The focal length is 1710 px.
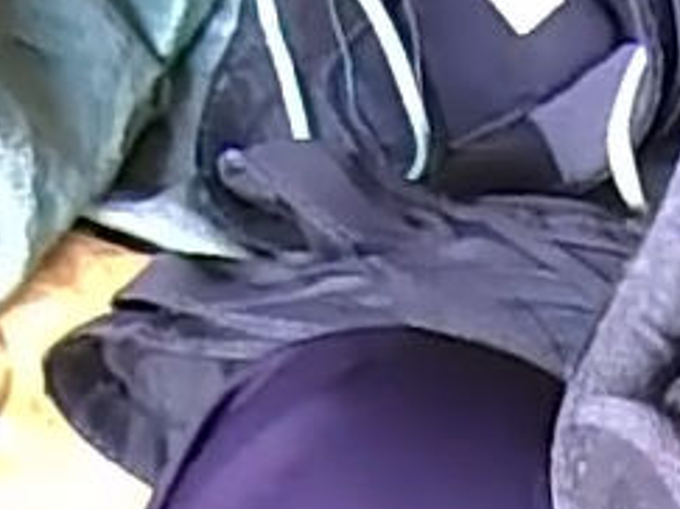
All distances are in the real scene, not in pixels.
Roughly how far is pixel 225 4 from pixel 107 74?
7.0 cm

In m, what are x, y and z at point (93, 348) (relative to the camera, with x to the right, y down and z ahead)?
(-0.100, 0.038, 0.718)

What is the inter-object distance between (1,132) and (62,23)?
9.4 centimetres

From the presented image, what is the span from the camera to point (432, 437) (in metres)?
0.318

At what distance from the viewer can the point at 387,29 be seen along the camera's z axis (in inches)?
30.54

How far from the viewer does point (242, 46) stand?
79.7 centimetres

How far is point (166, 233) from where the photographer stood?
771mm

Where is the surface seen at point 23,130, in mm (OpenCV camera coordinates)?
(-132, -53, 737)

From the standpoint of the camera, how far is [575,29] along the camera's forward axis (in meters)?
0.764

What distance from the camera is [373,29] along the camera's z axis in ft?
2.558

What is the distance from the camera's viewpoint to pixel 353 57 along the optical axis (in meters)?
0.785

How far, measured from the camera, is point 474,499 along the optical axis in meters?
0.307

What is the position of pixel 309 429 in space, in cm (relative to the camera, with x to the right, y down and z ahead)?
(-0.5, 3.2, 31.9)

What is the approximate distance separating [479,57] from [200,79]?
13.8 centimetres

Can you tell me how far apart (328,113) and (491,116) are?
0.252ft

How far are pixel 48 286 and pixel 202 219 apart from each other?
7.3 centimetres

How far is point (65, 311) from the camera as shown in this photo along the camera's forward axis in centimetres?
76.6
